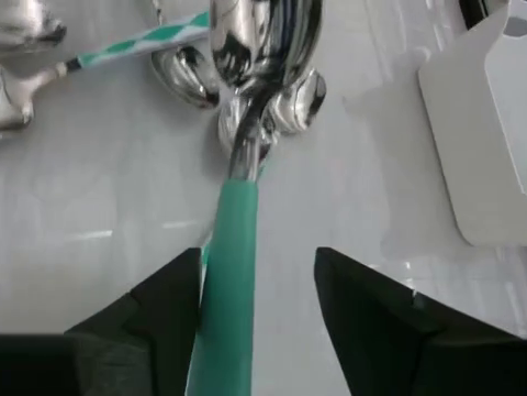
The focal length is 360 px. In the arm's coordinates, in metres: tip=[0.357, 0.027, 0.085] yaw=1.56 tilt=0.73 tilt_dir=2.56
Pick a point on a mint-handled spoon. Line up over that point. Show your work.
Mint-handled spoon: at (238, 209)
Spot straight below the gripper: (168, 271)
Offset right in the image ≈ -0.011 m (as if seen from straight overhead; perspective puts the point's pixel right of the landing spot)
Offset up in the image ≈ 0.013 m
Image right, in the arm's axes = (cos(yaw), sin(yaw)) = (cos(1.56), sin(1.56)) = (0.011, 1.000)
Image up, in the arm's axes = (-sin(yaw), cos(yaw)) = (-1.000, 0.011)
Move = offset right × image right + offset up × image up = -0.011 × (0.011, 1.000) + 0.013 × (-1.000, 0.011) = (-0.013, -0.011) m
Target = tip + move = (0.357, 0.027) + (-0.013, -0.011) = (0.344, 0.016) m
Length of the move = √((-0.013)² + (-0.011)²) = 0.017 m
Lined up already (within 0.02 m)? 0.017 < 0.02, so yes
